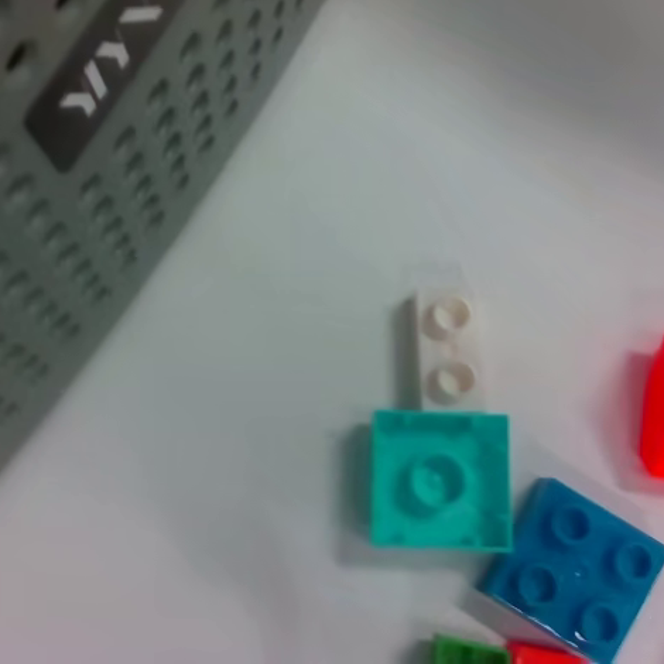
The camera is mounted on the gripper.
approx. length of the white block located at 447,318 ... 31 millimetres.
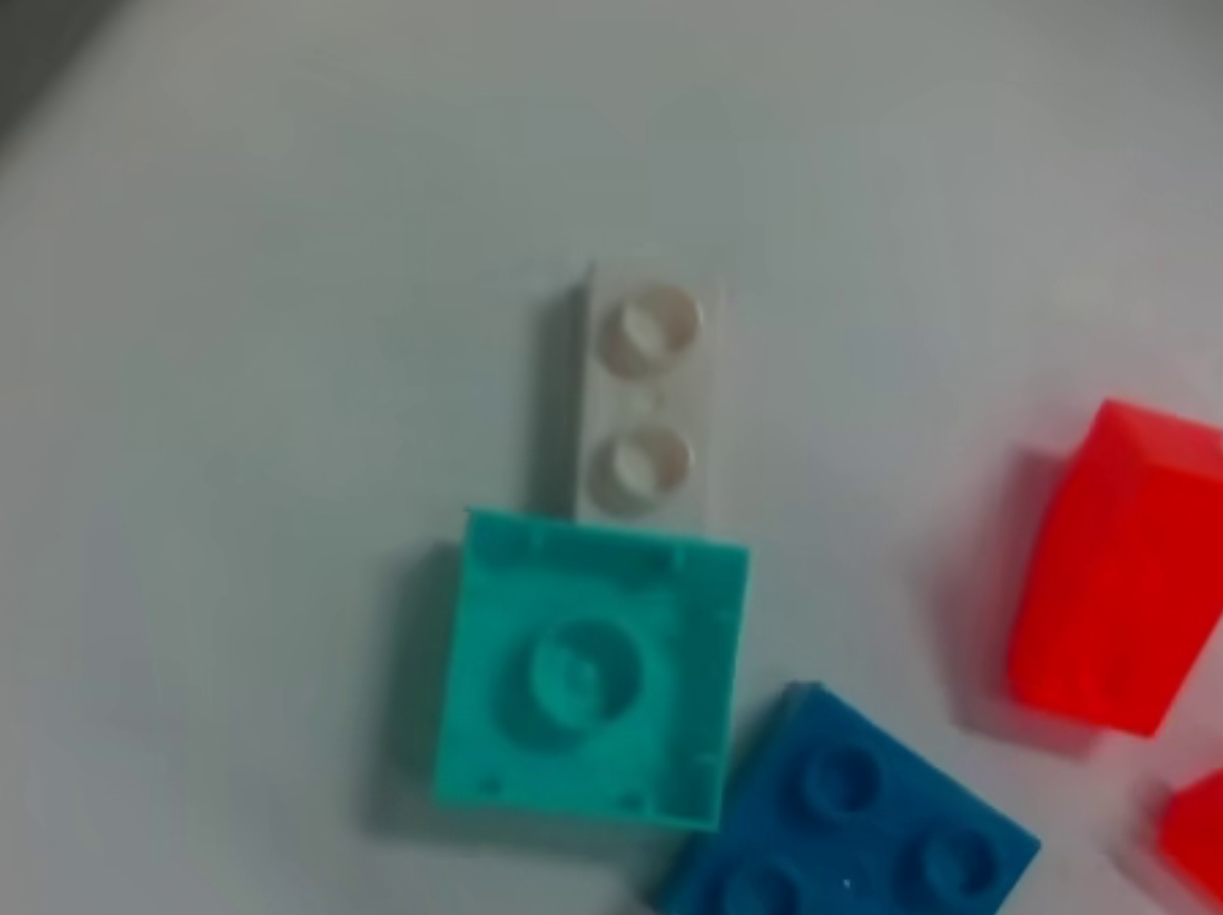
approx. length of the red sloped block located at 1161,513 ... 36 millimetres.
